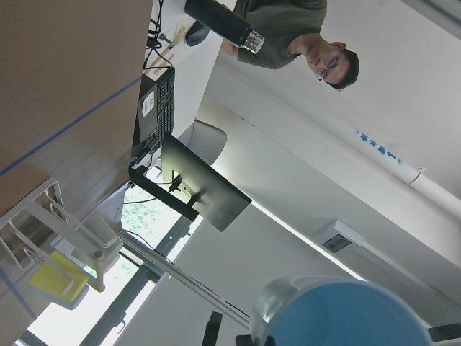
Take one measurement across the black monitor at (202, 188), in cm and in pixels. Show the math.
Physical span ~ 31.7 cm
Edge pixels: (161, 155), (236, 216)
Apparent span = sqrt((236 - 161)**2 + (216 - 155)**2) = 97 px
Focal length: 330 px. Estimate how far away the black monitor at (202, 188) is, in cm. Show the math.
Depth = focal length * physical span / apparent span = 330 * 31.7 / 97 = 107.8 cm
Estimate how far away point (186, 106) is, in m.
1.460
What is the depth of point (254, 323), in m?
0.207
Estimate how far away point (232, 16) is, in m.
0.887
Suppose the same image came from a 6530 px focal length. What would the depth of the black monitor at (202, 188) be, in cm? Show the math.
Depth = focal length * physical span / apparent span = 6530 * 31.7 / 97 = 2134.0 cm
